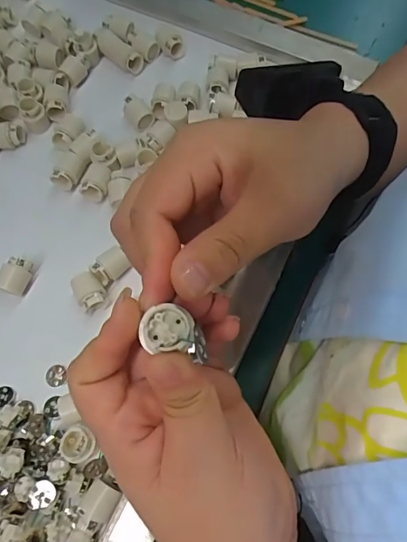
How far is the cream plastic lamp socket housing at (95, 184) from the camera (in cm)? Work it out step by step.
Edges: (104, 164), (88, 200)
Real size ≈ 3.2 cm
Size in the image = √((104 - 88)² + (200 - 164)²) = 39 px
Focal length ≈ 410 px
Distance from the camera = focal length × real size / size in the image = 410 × 3.2 / 39 = 33.6 cm
